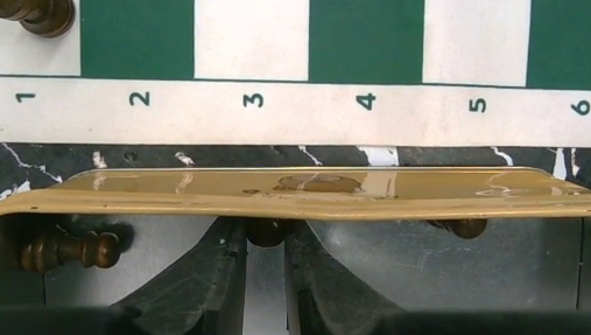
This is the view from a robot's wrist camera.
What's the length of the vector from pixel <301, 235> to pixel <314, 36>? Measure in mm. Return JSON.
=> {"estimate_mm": 74}
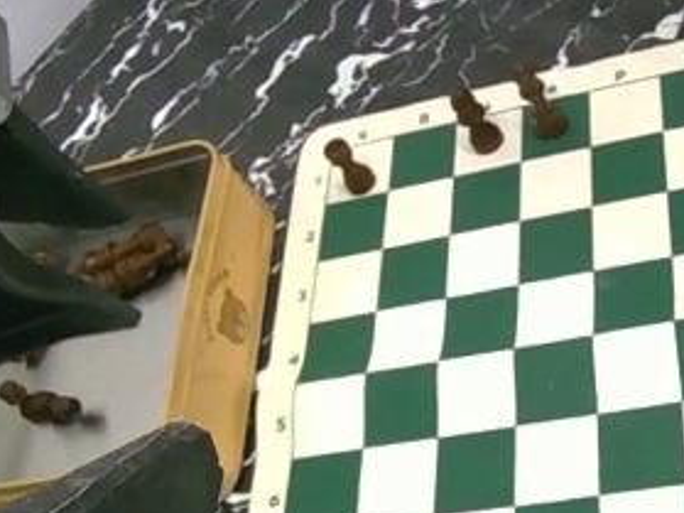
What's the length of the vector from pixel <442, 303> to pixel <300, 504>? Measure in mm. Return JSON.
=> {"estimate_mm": 114}
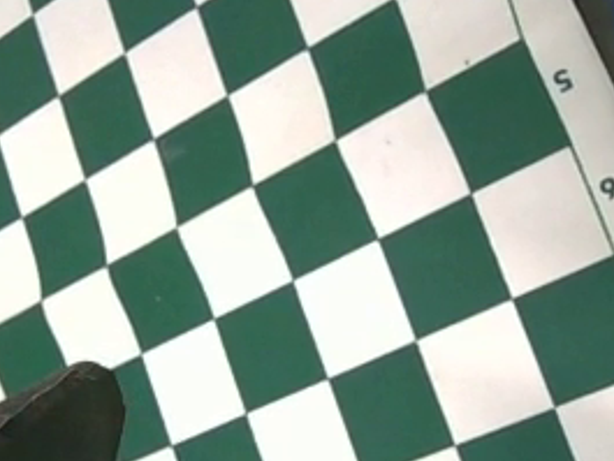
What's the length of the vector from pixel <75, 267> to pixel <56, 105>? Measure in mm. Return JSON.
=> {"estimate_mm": 66}
